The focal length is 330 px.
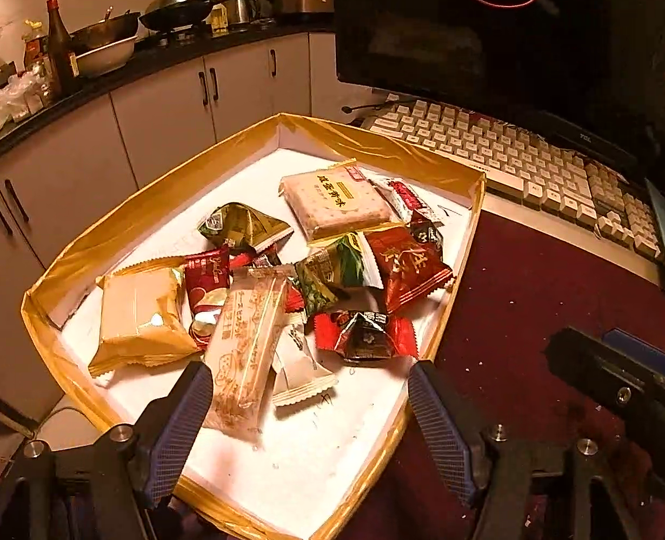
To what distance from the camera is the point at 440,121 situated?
36.7 centimetres

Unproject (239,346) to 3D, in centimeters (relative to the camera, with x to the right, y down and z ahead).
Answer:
(-4.6, 3.8, 15.9)

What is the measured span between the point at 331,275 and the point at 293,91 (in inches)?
60.73

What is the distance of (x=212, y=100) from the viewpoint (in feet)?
3.37

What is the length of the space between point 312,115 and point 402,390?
1782 millimetres

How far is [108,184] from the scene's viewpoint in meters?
0.77

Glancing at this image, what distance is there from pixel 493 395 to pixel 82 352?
0.26 meters

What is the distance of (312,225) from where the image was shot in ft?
0.79

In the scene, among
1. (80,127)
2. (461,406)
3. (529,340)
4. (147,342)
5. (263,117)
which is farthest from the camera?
(263,117)

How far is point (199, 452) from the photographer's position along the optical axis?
13.9 cm

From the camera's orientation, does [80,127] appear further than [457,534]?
Yes

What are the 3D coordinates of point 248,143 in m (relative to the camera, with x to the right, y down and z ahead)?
(-0.084, -0.129, 0.315)

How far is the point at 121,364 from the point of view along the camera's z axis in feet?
0.51

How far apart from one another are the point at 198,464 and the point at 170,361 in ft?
0.20

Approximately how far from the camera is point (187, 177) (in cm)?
26.2

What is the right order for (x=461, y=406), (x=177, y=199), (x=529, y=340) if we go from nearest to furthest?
1. (x=461, y=406)
2. (x=529, y=340)
3. (x=177, y=199)

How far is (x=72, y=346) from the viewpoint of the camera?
16.9 cm

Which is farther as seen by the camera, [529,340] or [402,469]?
[529,340]

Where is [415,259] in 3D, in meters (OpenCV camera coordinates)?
(0.051, -0.007, 0.200)

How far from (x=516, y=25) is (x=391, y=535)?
0.48 m

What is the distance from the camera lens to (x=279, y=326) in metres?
0.17

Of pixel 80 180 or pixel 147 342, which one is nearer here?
pixel 147 342

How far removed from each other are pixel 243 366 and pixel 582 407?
0.709 feet
